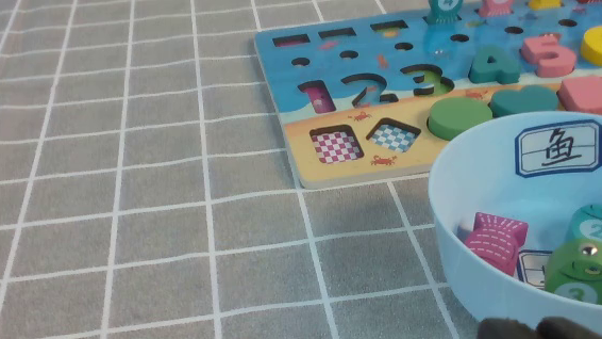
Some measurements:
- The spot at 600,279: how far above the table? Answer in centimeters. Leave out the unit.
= 3
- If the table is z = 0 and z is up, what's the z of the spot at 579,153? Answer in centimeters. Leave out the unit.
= 3
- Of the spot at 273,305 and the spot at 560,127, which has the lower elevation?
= spot at 273,305
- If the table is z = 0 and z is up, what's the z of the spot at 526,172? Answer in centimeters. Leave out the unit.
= 2
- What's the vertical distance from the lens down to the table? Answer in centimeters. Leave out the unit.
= 21
